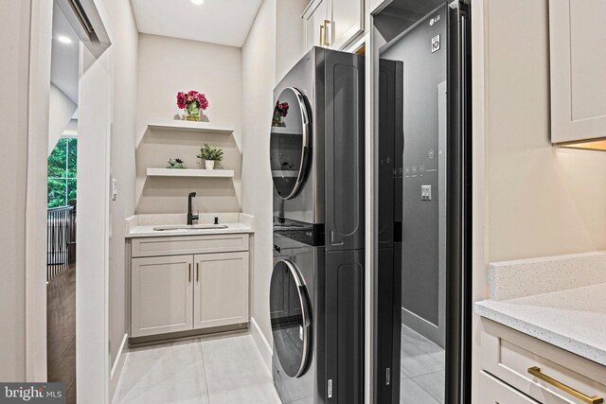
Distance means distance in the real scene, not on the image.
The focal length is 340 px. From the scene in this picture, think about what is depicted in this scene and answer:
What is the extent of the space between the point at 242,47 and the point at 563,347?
360cm

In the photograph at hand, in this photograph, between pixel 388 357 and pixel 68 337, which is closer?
pixel 388 357

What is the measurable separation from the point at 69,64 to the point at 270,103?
2.54 meters

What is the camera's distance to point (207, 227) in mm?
3277

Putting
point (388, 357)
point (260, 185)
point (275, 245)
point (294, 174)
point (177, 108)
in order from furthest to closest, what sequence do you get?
1. point (177, 108)
2. point (260, 185)
3. point (275, 245)
4. point (294, 174)
5. point (388, 357)

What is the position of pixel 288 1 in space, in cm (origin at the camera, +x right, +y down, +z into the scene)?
(-10, -138, 234)

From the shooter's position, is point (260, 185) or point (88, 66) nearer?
point (88, 66)

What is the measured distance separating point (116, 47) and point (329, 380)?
2.24 meters

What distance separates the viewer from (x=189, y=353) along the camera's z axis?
267cm

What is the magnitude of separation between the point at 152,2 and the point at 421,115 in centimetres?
255

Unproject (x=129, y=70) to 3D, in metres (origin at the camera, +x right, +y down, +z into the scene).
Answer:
(-1.35, -1.02, 2.66)

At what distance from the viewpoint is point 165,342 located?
285cm

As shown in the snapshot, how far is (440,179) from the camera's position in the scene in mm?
1091

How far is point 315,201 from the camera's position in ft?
4.88

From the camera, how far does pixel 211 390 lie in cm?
215

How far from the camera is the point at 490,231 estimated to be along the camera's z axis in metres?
0.98

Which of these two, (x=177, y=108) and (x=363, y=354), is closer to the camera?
(x=363, y=354)

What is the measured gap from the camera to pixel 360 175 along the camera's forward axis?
154 cm

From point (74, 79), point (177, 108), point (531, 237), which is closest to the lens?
point (531, 237)

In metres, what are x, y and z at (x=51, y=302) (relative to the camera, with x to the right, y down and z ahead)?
(-2.70, 1.08, 3.68)

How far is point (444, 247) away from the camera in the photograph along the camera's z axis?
1077mm

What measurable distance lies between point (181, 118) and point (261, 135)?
3.92ft

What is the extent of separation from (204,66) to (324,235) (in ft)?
8.99
